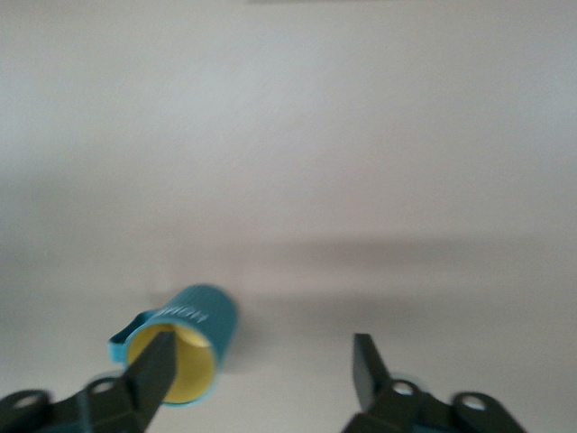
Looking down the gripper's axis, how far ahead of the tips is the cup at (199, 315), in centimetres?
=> 14.7
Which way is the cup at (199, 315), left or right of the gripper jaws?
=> left
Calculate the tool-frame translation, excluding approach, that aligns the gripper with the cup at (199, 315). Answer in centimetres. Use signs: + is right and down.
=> (-7.0, 4.5)
